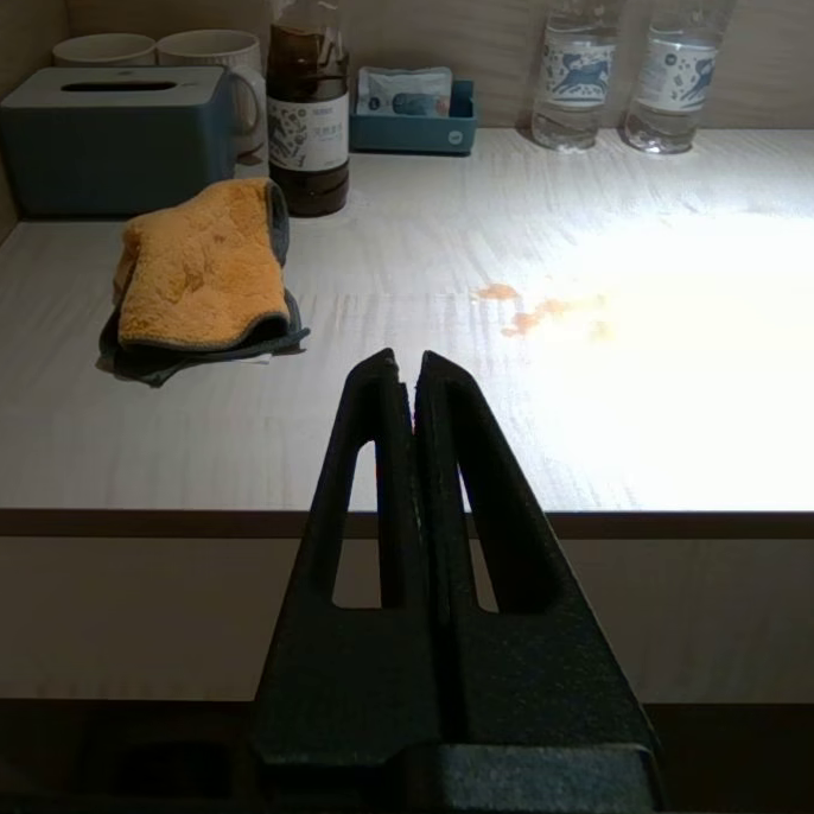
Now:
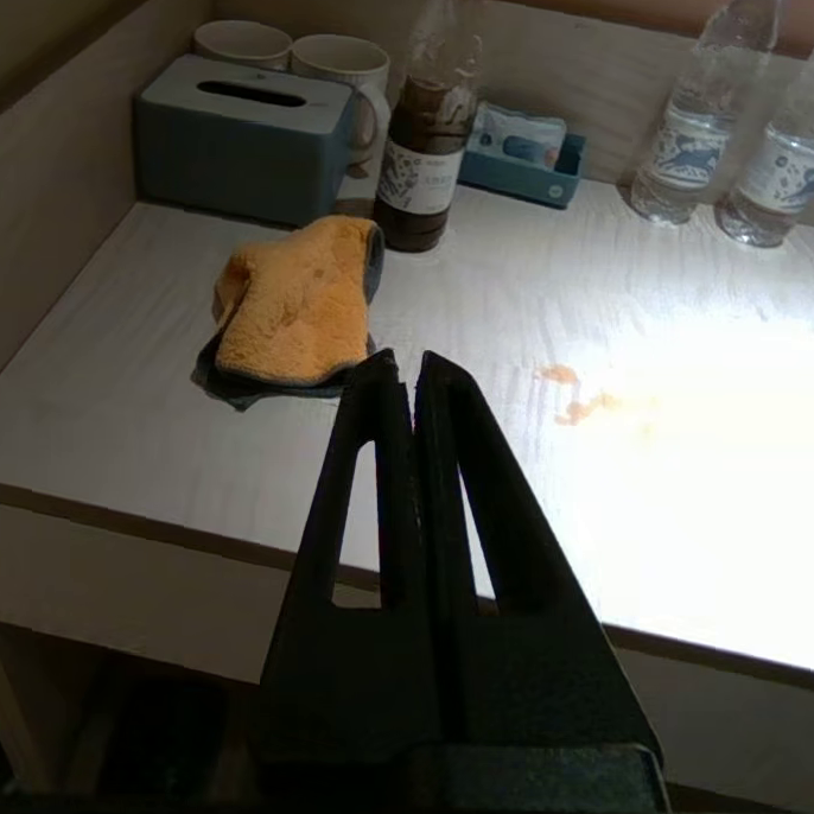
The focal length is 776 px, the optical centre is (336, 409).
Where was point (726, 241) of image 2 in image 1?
[637, 155]
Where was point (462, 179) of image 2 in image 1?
[357, 141]
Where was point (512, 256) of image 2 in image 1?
[424, 203]
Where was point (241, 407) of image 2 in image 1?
[156, 383]
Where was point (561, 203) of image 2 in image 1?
[464, 149]
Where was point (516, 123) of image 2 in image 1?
[401, 80]
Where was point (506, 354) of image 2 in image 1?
[437, 285]
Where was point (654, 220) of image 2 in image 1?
[560, 149]
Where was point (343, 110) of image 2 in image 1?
[217, 87]
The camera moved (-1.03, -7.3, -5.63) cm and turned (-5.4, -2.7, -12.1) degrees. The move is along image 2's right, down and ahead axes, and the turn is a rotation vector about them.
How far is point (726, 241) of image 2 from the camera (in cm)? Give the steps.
Same point in image 1: (637, 155)
Lens distortion: small
With the camera's turn undone = (637, 155) rotated by (5.4, 2.7, 12.1) degrees = (748, 143)
Disparity in y = 143 - 241 = -98 px
Pixels from centre = 143 - 409 = -266 px
Depth = (focal length * move down - pixels from centre * move ahead) / disparity = (776 * (-7.3) - (-266) * (-5.63)) / (-98) = (-5664.8 - 1497.58) / (-98) = -7162.38 / (-98) = 73.1 cm
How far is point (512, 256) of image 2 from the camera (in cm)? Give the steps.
Same point in image 1: (424, 203)
Lens distortion: small
With the camera's turn undone = (424, 203) rotated by (5.4, 2.7, 12.1) degrees = (515, 149)
Disparity in y = 149 - 256 = -107 px
Pixels from centre = 149 - 409 = -260 px
Depth = (focal length * move down - pixels from centre * move ahead) / disparity = (776 * (-7.3) - (-260) * (-5.63)) / (-107) = (-5664.8 - 1463.8) / (-107) = -7128.6 / (-107) = 66.6 cm
